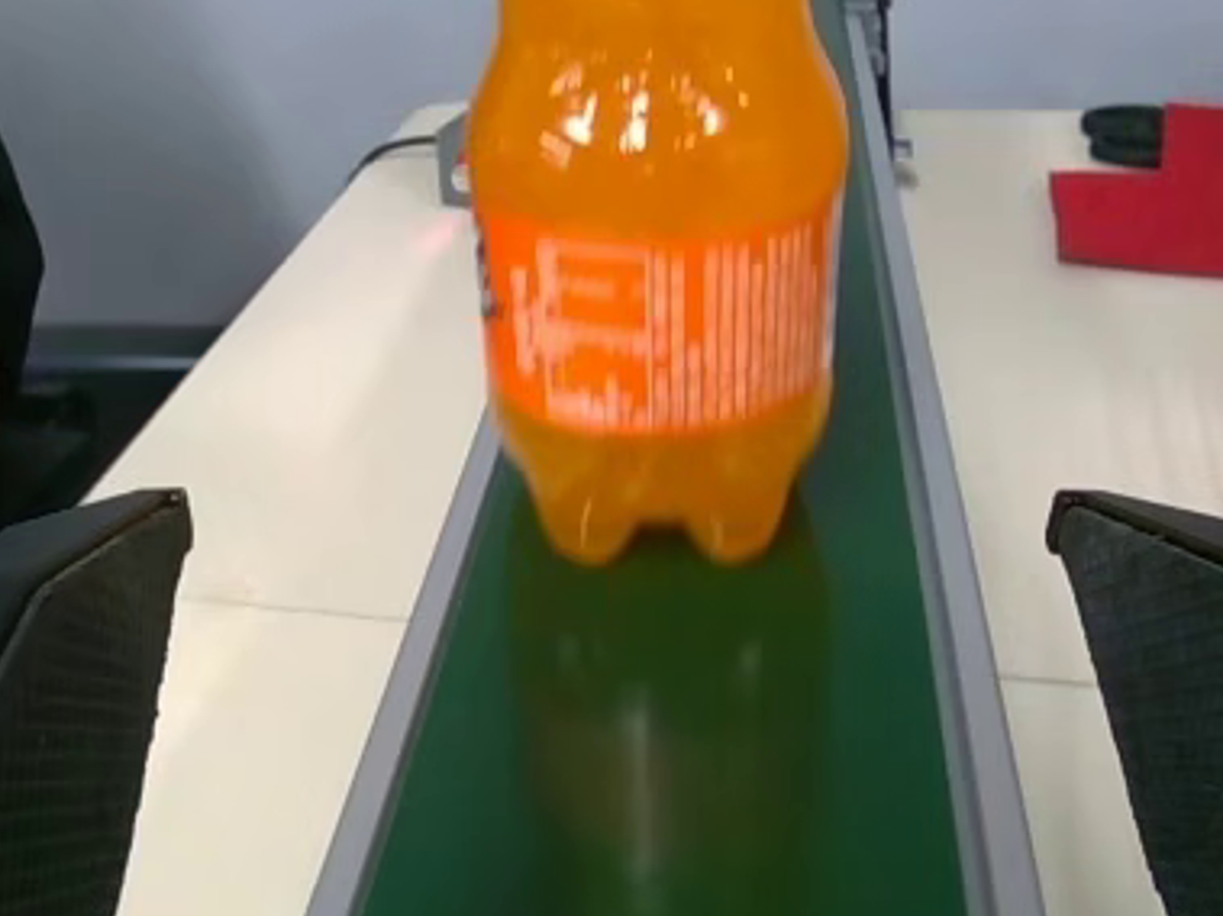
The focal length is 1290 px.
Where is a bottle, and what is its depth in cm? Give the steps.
Position in the image: (659, 130)
Edges: (472, 108), (843, 108)
Apparent span = 843 − 472 = 371 px
True span ≈ 5.9 cm
Depth = focal length × true span ÷ apparent span = 1290 × 5.9 ÷ 371 = 20.5 cm
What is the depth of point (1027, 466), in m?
0.363
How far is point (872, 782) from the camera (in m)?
0.175
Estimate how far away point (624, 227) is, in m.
0.193
